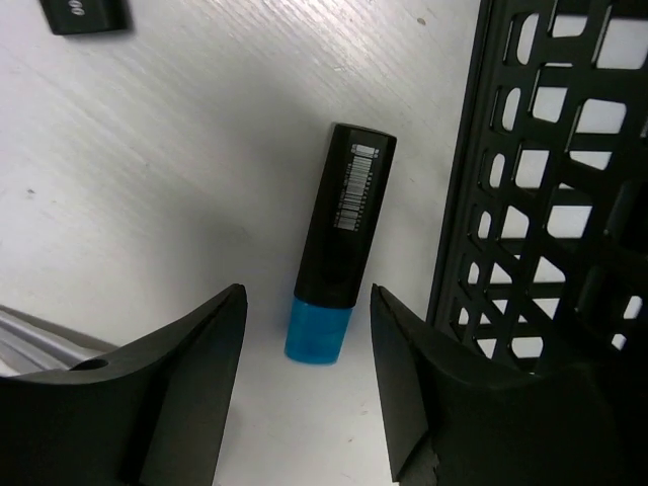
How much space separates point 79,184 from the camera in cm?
15.1

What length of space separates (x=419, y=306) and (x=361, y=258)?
4.9 centimetres

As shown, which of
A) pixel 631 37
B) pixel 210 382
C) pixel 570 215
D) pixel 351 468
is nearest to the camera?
pixel 210 382

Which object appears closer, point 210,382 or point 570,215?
point 210,382

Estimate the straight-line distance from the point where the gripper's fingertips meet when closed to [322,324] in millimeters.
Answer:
28

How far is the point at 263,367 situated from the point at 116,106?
0.435 feet

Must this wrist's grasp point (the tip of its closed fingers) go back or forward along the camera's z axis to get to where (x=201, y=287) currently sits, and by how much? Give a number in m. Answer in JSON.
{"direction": "forward", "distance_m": 0.027}

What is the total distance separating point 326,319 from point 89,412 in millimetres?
124

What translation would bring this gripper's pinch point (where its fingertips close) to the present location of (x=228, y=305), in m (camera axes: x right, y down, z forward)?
(-0.023, 0.001, -0.029)

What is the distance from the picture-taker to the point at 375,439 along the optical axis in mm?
233

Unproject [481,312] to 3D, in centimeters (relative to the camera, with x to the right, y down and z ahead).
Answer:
(5.8, 2.3, 14.6)

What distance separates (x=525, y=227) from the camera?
0.176 metres

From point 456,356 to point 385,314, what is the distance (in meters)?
0.036

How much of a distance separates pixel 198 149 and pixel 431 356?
115mm

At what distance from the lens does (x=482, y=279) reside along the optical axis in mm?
143

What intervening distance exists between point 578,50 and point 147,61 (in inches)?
5.14

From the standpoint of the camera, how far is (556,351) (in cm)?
10.5

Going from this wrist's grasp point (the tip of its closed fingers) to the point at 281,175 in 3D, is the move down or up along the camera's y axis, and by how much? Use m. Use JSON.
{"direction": "up", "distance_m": 0.046}

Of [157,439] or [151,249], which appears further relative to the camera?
[151,249]

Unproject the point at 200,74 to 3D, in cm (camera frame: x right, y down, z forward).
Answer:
(-4.3, -6.1, 13.9)

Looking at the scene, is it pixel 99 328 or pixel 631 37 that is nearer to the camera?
pixel 631 37

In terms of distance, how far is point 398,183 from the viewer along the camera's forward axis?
164 mm

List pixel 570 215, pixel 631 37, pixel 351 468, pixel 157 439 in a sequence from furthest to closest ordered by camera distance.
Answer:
pixel 351 468
pixel 570 215
pixel 631 37
pixel 157 439

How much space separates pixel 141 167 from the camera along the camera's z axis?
0.151 metres

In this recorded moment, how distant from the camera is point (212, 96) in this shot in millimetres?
142

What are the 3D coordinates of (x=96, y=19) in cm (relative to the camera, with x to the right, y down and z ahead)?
(-6.9, -7.0, 12.0)

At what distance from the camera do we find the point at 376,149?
5.68 inches
